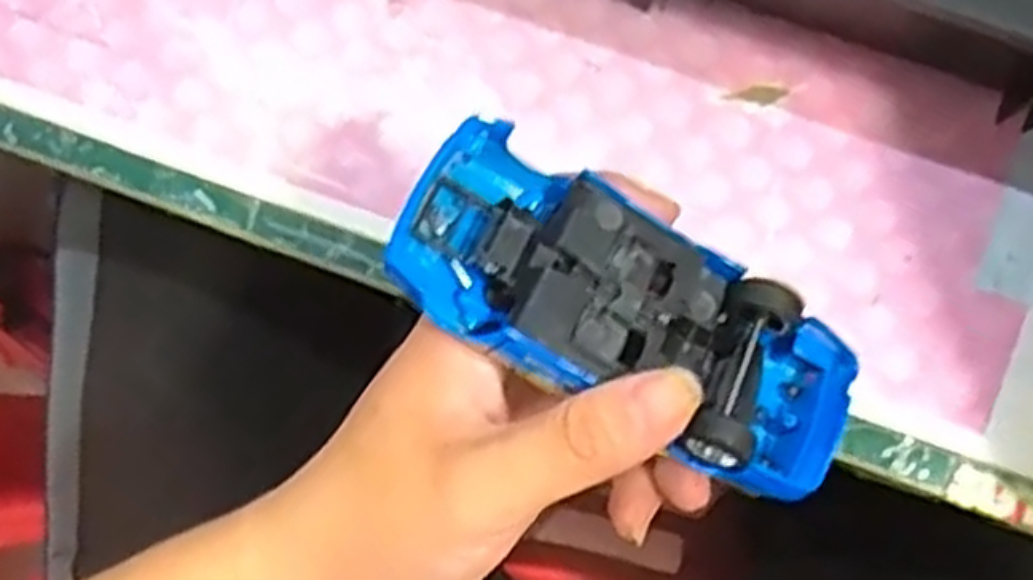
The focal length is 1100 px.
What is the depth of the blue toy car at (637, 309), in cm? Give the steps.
Edges: (414, 188), (840, 443)
True span: about 13.4 cm
Span in pixels = sqrt((840 - 414)^2 + (443 - 188)^2) = 496 px
Depth = focal length * true span / span in pixels = 1100 * 13.4 / 496 = 29.7 cm
